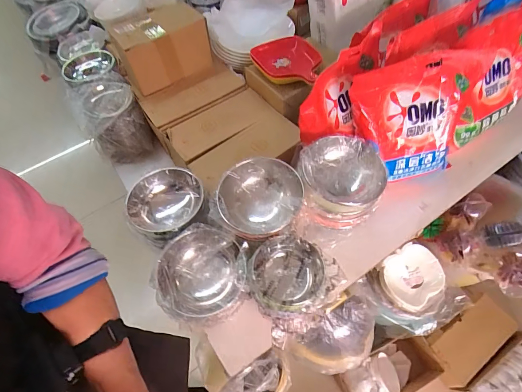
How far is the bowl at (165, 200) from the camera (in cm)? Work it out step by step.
Opposite edges: (132, 227), (197, 178)
True size ≈ 17.0 cm
Apparent size = √((197 - 132)² + (227 - 178)²) = 81 px
Focal length ≈ 310 px
Distance from the camera = focal length · true size / apparent size = 310 · 17.0 / 81 = 65.1 cm
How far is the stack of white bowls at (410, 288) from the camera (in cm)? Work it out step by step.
Opposite edges: (415, 241), (415, 335)
True size ≈ 25.0 cm
Apparent size = 335 - 241 = 94 px
Distance from the camera = focal length · true size / apparent size = 310 · 25.0 / 94 = 82.4 cm
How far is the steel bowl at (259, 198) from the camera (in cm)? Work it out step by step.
Opposite edges: (215, 197), (303, 197)
True size ≈ 17.2 cm
Apparent size = 303 - 215 = 88 px
Distance from the camera = focal length · true size / apparent size = 310 · 17.2 / 88 = 60.6 cm
